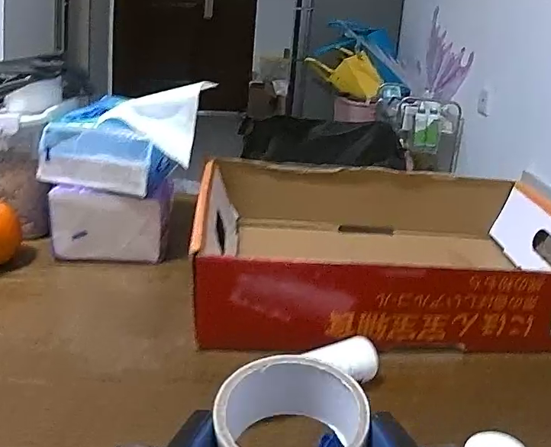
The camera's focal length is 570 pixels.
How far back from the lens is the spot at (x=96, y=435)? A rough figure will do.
Approximately 29 cm
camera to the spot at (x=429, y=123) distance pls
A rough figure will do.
Approximately 199 cm
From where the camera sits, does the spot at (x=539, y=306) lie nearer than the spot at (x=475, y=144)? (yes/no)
Yes
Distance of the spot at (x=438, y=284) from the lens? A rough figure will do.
Approximately 37 cm
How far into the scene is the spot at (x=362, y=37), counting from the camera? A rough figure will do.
Approximately 258 cm
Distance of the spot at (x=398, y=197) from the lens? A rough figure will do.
Approximately 59 cm
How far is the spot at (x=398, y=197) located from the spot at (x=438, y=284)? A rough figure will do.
Approximately 23 cm
